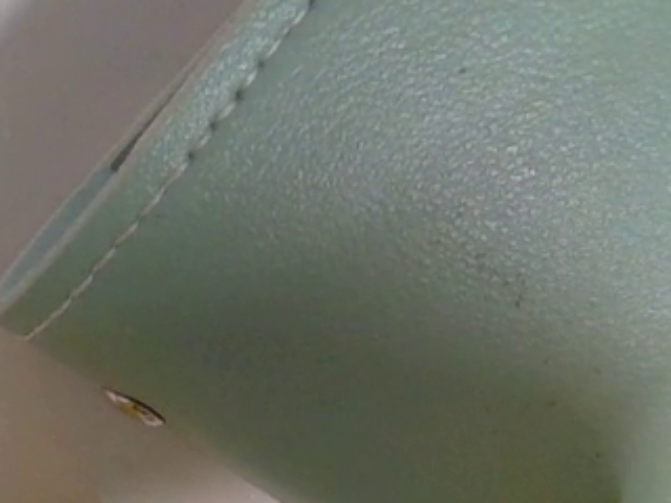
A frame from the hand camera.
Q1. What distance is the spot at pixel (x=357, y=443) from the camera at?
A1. 8 cm

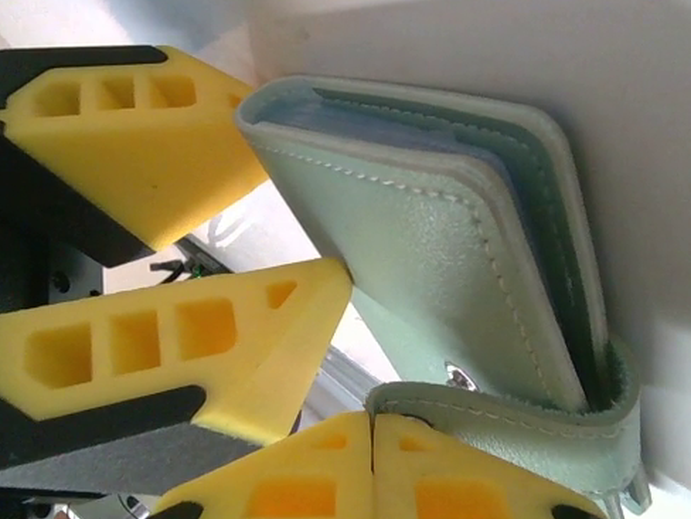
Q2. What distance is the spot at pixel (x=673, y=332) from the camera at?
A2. 8 cm

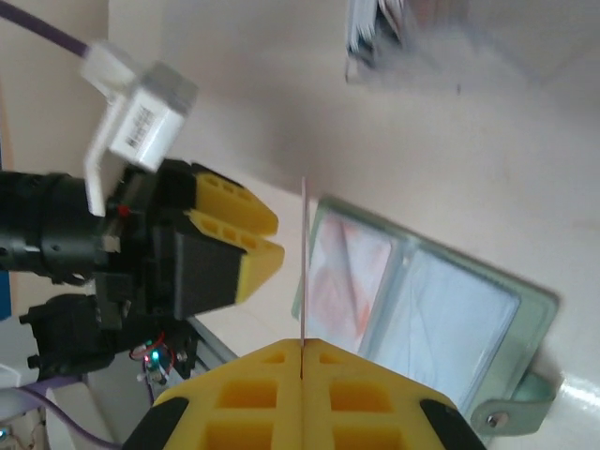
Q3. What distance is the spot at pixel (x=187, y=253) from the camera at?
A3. 19 cm

